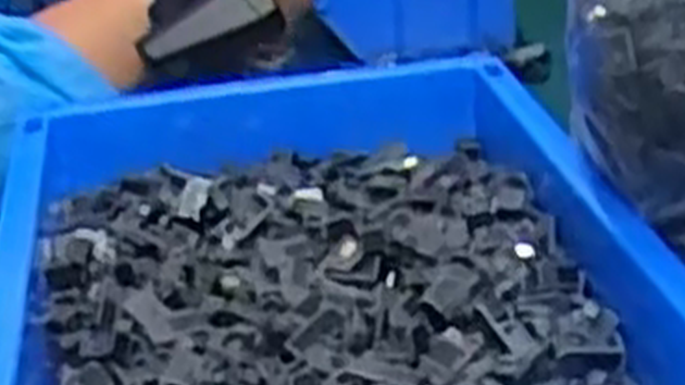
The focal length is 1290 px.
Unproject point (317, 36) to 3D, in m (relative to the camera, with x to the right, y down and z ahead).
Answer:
(-0.016, -0.103, 0.852)

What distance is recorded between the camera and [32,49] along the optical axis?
64.8 cm

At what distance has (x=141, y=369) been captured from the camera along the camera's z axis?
1.372ft

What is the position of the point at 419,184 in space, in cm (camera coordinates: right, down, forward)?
(3.1, -0.3, 51.8)

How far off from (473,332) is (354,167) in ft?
0.496

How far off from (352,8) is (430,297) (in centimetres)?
43.9

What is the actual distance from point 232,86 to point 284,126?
0.052 metres

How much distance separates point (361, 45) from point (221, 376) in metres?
0.467

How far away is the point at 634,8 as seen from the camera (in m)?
0.409

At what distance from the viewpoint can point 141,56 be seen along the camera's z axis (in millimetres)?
652

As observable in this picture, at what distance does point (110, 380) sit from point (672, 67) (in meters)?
0.198

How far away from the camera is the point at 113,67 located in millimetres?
657

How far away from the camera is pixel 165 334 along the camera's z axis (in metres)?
0.433

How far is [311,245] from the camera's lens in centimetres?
47.5

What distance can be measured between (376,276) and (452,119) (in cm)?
13.1

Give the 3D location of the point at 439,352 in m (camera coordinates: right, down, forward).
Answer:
(0.029, 0.048, 0.390)

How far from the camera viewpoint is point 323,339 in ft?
1.353

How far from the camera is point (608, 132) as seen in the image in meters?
0.418
